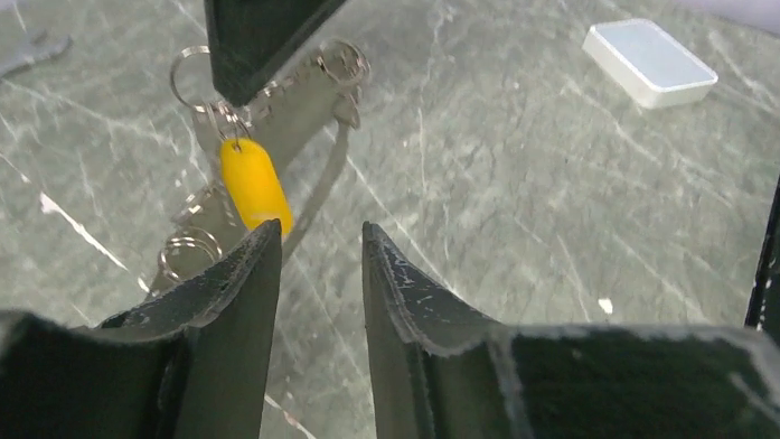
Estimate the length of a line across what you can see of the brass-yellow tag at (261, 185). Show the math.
Actual size ≈ 1.9 cm
Edges: (232, 197), (277, 179)
Size in the image = sqrt((277 - 232)^2 + (197 - 179)^2) = 48 px
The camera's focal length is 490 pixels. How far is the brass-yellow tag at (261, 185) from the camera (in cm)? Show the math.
Depth = focal length * actual size / size in the image = 490 * 1.9 / 48 = 19.4 cm
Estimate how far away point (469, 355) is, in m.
0.037
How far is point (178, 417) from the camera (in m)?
0.058
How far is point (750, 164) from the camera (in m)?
0.385
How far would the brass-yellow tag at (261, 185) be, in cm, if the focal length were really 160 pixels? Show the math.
Depth = focal length * actual size / size in the image = 160 * 1.9 / 48 = 6.3 cm
